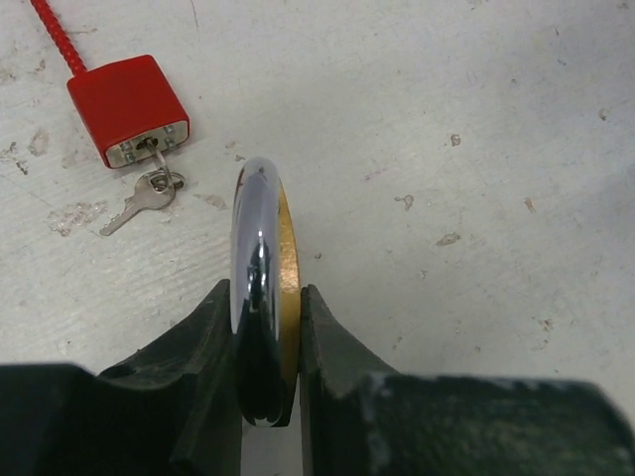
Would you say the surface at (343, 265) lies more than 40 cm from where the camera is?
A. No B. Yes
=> A. No
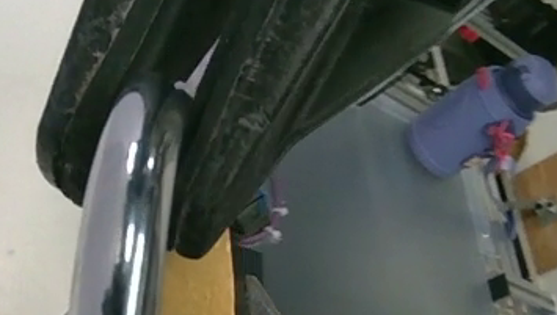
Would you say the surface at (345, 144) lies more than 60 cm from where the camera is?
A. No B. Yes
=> B. Yes
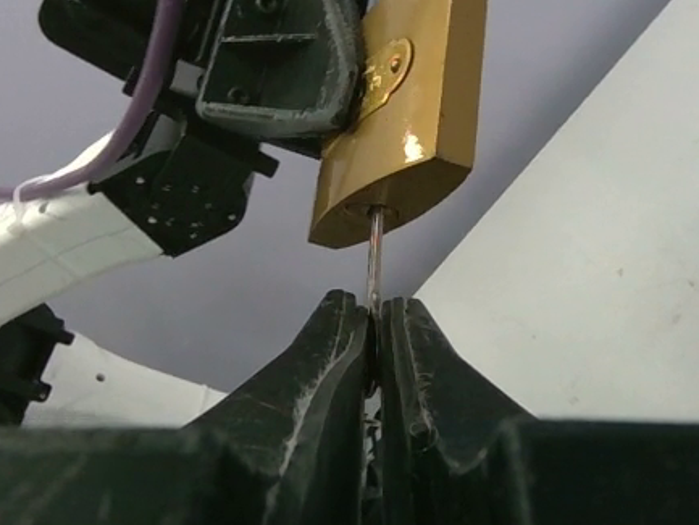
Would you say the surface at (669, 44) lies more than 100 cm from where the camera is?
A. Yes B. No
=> B. No
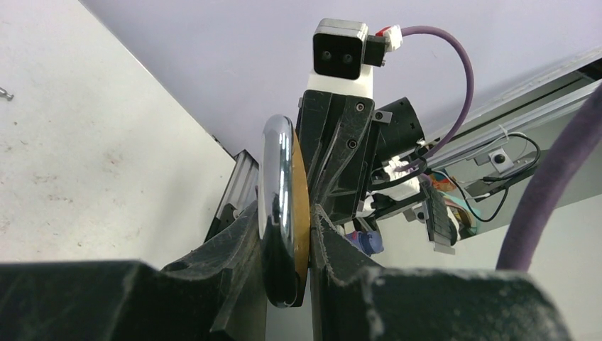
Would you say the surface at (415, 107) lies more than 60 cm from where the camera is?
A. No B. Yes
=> B. Yes
